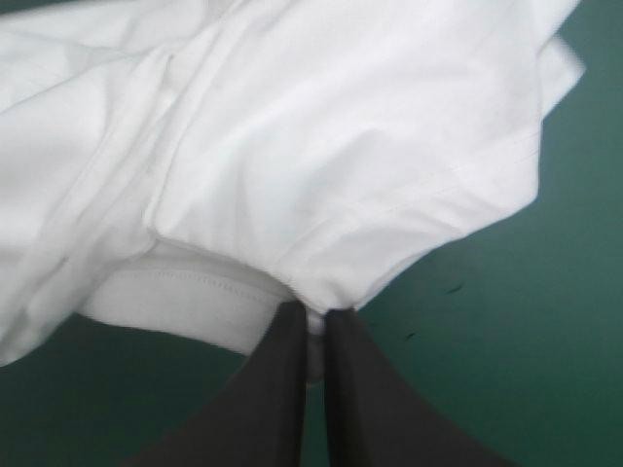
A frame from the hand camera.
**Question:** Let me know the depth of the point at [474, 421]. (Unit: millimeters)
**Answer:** 248 millimeters

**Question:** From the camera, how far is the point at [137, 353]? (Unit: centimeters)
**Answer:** 25.0 centimeters

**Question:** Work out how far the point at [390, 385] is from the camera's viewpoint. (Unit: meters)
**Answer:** 0.082 meters

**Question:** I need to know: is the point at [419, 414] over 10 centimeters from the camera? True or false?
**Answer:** false

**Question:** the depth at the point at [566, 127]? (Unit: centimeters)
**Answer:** 21.7 centimeters

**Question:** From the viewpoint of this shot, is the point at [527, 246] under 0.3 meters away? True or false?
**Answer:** true

